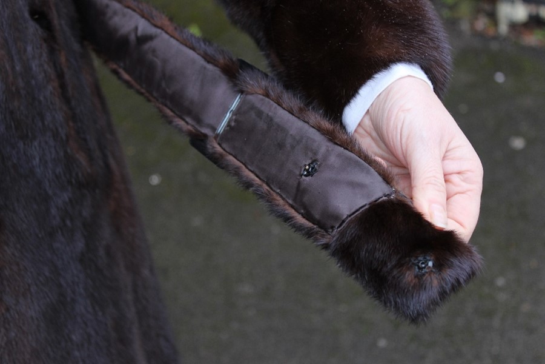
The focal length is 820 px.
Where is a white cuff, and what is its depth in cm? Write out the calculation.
Pixel: (375, 90)
Endpoints: (343, 119), (416, 64)
Span in the image = √((416 − 343)² + (119 − 64)²) = 91 px
Actual span ≈ 6.8 cm
Depth = focal length × actual span ÷ span in the image = 820 × 6.8 ÷ 91 = 61.3 cm
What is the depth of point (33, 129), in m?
0.582
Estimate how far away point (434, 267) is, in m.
0.522
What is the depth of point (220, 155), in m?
0.626
